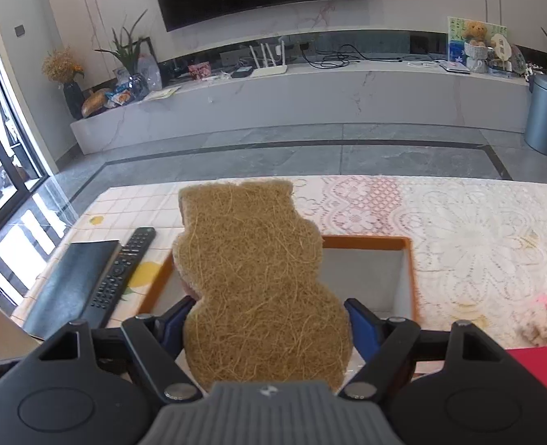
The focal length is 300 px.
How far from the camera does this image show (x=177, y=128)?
1.738 metres

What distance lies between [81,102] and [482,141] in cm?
259.5

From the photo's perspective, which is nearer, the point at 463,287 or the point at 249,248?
the point at 249,248

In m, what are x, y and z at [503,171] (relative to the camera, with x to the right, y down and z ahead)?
(0.984, -0.225, 1.019)

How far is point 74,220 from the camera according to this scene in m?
1.346

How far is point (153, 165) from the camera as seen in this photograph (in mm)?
1592

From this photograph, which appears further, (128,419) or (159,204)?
(159,204)

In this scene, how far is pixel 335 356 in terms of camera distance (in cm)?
9.1

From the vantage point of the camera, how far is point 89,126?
1833 millimetres

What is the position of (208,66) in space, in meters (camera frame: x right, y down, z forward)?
(-0.400, -0.957, 1.667)

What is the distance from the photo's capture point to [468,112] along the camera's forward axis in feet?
4.134

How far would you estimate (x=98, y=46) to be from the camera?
1618 millimetres

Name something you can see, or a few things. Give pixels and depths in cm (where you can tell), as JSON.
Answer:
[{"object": "box", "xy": [407, 278]}, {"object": "scouring sponge", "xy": [260, 282], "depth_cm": 9.8}]

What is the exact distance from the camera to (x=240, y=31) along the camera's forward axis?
58.19 inches

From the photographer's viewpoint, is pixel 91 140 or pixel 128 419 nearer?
pixel 128 419

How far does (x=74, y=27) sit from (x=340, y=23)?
1850 millimetres

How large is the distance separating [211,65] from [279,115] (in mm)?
581

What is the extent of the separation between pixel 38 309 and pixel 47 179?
2.208 metres
